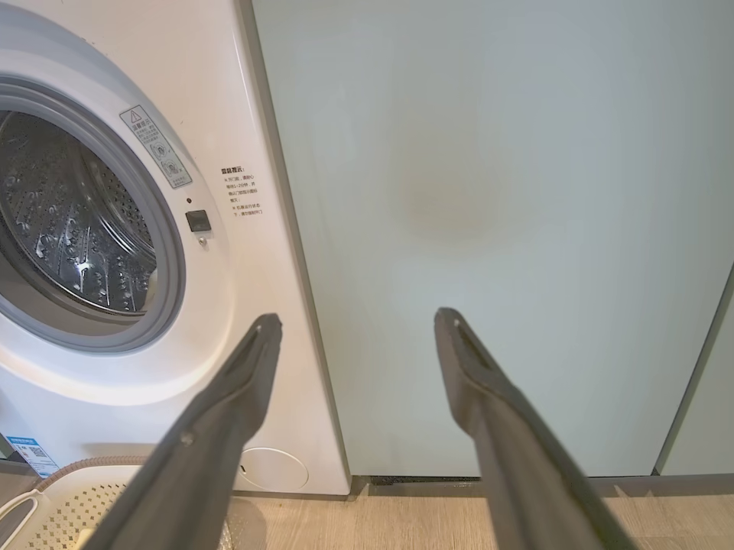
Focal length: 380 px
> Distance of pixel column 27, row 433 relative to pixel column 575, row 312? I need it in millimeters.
The distance is about 829 mm.
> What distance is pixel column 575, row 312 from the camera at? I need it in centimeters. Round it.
38 cm, roughly.
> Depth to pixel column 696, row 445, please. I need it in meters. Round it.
Estimated at 0.46 m.
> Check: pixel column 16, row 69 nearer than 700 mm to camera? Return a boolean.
true
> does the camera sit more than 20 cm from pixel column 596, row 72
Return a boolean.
true
